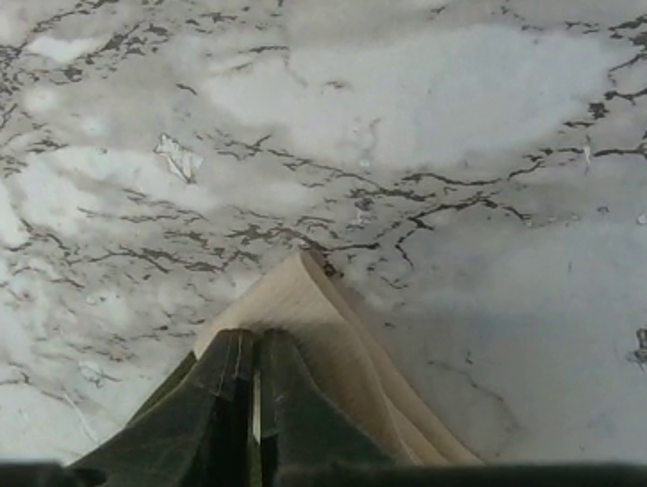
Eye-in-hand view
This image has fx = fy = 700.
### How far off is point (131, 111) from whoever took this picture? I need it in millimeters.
Roughly 152 millimeters from the viewpoint.

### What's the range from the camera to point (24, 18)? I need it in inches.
Its depth is about 6.1 inches.

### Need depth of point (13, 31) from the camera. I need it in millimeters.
That's 158 millimeters.

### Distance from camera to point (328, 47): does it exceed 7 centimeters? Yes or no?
yes

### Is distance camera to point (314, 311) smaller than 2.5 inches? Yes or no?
no

